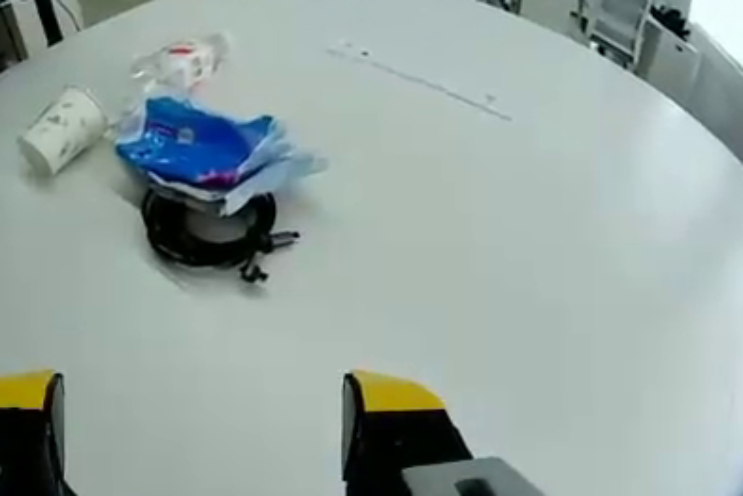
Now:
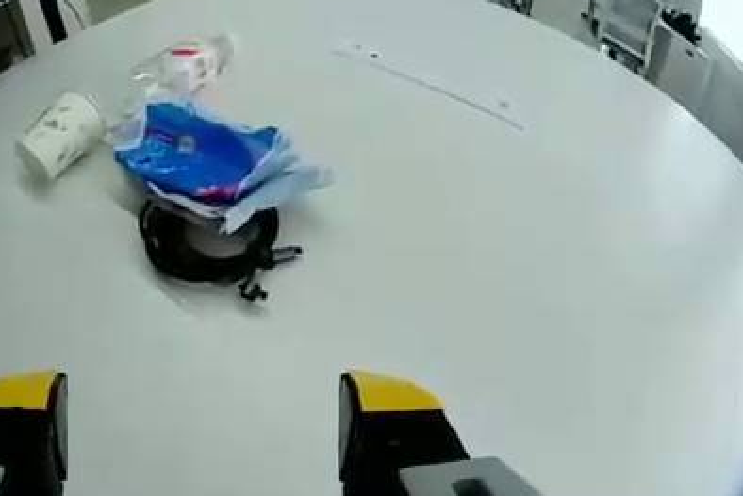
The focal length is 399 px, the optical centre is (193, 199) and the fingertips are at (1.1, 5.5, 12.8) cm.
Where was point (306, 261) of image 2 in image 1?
[303, 245]
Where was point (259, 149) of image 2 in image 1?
[255, 137]
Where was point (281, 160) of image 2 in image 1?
[276, 148]
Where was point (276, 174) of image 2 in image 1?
[272, 160]
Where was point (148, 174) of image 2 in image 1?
[148, 164]
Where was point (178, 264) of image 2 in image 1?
[180, 250]
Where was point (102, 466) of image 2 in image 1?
[104, 456]
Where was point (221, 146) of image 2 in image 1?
[219, 136]
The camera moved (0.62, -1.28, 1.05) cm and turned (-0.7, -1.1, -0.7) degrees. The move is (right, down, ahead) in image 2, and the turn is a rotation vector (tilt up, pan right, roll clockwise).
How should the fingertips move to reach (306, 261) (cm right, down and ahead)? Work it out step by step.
Match in image 1: (303, 245)
Lens distortion: small
With the camera's turn undone = (303, 245) rotated by (0.7, 1.1, 0.7) degrees = (311, 242)
Disparity in y = 242 - 261 = -19 px
Pixels from centre = 242 - 199 = 43 px
Depth = (focal length · move down - pixels from centre · move ahead) / disparity = (399 · (-1.28) - 43 · 1.05) / (-19) = (-510.72 - 45.15) / (-19) = -555.87 / (-19) = 29.3 cm
Right of the camera ≈ 8.6 cm
Down from the camera ≈ 4.7 cm
From the fingertips = (right, down, depth) - fingertips = (8.6, 4.7, 29.3) - (1.1, 5.5, 12.8) = (7.5, -0.8, 16.5) cm
Between the fingers? no
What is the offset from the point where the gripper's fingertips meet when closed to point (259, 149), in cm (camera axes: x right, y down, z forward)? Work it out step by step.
Match in image 1: (255, 137)
Lens distortion: too large to triangulate
Depth ≈ 29.1 cm
Right of the camera = (x - centre x) · depth / focal length = (259 - 193) · 29.1 / 399 = 4.8 cm
Down from the camera = (y - centre y) · depth / focal length = (149 - 199) · 29.1 / 399 = -3.6 cm
From the fingertips = (right, down, depth) - fingertips = (4.8, -3.6, 29.1) - (1.1, 5.5, 12.8) = (3.7, -9.1, 16.3) cm
Between the fingers? no
